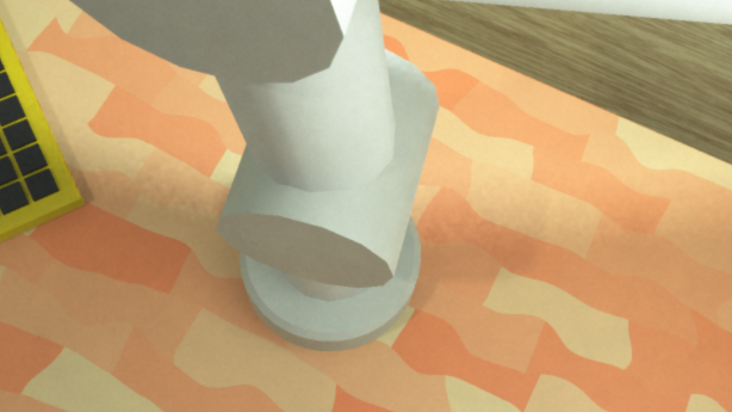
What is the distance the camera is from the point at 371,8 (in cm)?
29.4

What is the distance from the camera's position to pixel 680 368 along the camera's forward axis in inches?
21.73

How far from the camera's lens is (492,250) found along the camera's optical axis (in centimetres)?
57.5

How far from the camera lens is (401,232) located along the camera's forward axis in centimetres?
40.1

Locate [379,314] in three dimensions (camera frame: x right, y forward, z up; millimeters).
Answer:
(8, 521, -62)

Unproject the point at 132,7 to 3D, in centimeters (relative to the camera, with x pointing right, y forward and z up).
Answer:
(-6.3, 24.5, 5.3)

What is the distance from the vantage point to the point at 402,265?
1.746 ft

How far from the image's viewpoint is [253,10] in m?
0.229

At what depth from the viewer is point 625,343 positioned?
556 mm

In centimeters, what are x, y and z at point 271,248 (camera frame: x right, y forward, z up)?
(-4.3, 41.2, -1.9)

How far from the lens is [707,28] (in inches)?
27.76

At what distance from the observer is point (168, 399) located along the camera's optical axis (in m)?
0.534
